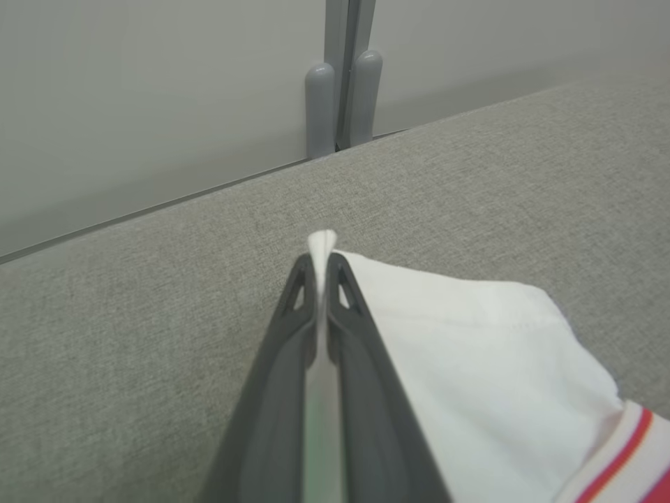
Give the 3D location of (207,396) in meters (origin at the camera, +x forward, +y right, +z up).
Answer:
(0.120, -0.045, -0.051)

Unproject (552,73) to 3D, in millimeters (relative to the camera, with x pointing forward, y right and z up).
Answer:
(552, 362, 296)

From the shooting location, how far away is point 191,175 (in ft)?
1.42

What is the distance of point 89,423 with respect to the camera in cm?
11.5

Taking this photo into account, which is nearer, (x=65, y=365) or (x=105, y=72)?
(x=65, y=365)

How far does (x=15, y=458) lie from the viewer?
108 millimetres

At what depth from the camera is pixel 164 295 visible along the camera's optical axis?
14.0 centimetres

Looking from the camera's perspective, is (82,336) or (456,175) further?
(456,175)

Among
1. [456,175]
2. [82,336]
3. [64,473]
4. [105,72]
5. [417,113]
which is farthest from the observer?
[417,113]

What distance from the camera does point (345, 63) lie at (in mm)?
410

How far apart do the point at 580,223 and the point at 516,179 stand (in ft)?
0.12

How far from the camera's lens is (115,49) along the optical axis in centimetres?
31.1

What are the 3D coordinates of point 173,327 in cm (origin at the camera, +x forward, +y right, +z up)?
(13.2, -6.3, -3.0)

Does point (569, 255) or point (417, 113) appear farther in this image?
point (417, 113)

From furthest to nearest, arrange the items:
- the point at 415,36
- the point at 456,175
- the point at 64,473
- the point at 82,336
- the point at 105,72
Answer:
the point at 415,36 → the point at 105,72 → the point at 456,175 → the point at 82,336 → the point at 64,473

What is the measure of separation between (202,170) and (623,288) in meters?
0.44

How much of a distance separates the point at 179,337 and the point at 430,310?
0.324ft

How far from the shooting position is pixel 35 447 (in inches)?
4.34

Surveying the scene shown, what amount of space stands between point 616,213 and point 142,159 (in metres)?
0.47

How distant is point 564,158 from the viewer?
0.604 ft

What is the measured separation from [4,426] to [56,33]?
0.33 metres

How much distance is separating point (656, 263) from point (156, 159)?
48.6 cm

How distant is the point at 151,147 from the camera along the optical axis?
16.32 inches
